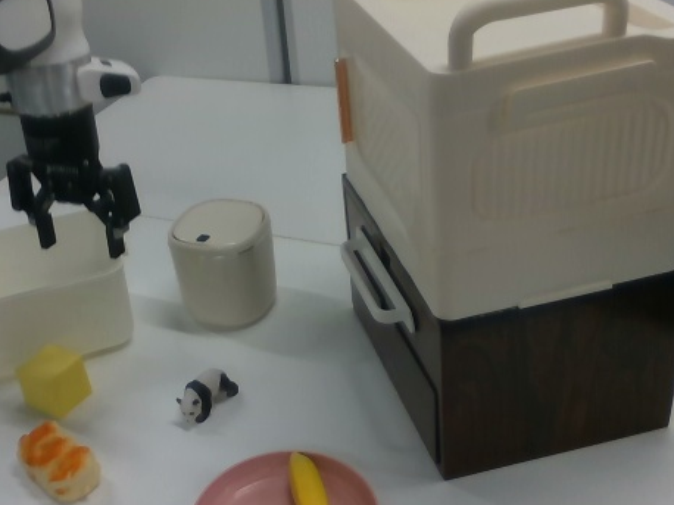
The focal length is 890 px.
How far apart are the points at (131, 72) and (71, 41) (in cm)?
6.9
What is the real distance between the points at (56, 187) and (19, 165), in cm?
5.1
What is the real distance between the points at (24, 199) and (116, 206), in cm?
12.5
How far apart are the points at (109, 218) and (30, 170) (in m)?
0.108
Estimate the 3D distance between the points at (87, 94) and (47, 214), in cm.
17.1
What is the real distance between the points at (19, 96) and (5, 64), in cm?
8.8
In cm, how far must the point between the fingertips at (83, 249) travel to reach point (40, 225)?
5.4
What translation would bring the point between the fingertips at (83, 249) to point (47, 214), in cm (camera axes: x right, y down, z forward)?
-4.1, -4.0, 0.5
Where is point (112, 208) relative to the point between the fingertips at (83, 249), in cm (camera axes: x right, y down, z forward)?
3.9, -4.3, -3.5
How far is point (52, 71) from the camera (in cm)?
86.5
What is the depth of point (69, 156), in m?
0.913
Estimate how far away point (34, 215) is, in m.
0.990
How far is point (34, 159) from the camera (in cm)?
92.1
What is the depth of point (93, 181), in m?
0.936
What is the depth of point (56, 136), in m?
0.900
